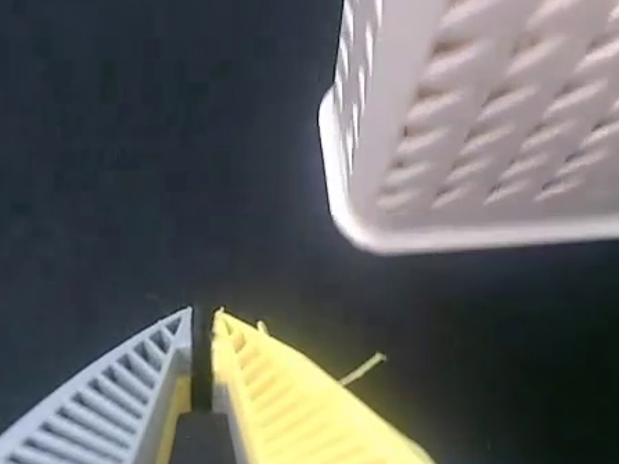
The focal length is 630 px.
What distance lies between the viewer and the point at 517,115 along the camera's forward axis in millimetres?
160

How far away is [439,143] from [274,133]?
7.6cm

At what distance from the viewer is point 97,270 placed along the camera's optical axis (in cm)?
20.1

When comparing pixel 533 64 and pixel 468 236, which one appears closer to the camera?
pixel 533 64

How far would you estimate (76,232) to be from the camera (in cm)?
20.6

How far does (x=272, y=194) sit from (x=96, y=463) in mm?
141

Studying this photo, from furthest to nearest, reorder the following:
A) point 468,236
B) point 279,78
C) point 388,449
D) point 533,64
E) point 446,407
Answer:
point 279,78, point 468,236, point 446,407, point 533,64, point 388,449

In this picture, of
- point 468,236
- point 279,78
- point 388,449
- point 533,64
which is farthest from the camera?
point 279,78

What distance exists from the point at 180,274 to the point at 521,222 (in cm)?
11.3

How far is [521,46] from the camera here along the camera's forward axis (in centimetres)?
13.7

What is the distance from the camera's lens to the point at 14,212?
0.208m

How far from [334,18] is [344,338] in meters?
0.131

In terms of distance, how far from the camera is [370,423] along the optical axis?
0.308 feet

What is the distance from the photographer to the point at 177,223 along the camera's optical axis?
0.210 m

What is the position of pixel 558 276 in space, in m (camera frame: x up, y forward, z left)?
(-0.014, 0.213, -0.080)

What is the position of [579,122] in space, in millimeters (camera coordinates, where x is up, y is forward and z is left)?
(28, 165, -68)

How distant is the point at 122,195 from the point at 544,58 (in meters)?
0.139

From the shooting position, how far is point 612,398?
7.71 inches

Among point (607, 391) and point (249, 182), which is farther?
point (249, 182)

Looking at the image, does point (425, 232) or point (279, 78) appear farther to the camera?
point (279, 78)

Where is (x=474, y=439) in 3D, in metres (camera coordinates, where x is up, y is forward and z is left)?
(-0.059, 0.189, -0.047)

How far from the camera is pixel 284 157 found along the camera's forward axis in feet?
0.734

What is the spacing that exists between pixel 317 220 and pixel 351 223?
0.011 m
